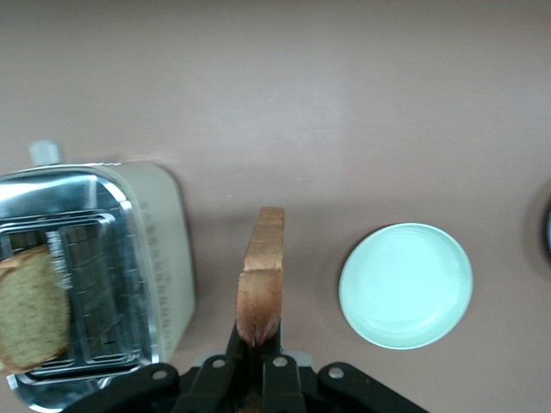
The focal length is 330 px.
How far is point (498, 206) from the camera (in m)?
0.503
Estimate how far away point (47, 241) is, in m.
0.343
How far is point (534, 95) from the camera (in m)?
0.481
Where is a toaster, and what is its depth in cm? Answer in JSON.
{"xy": [109, 221], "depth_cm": 31.0}
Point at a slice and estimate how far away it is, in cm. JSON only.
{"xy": [35, 310], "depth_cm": 31.5}
